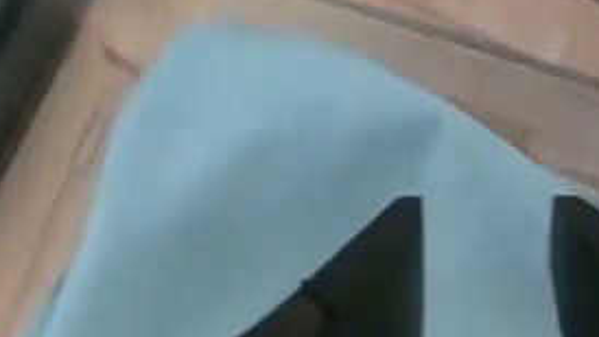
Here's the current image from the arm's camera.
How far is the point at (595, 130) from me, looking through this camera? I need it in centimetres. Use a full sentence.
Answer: The point at (595, 130) has a depth from the camera of 20.7 cm.
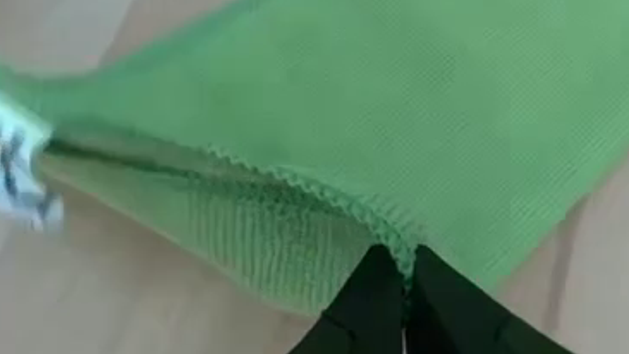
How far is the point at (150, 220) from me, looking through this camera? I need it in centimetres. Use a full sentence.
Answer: The point at (150, 220) has a depth from the camera of 18.8 cm.
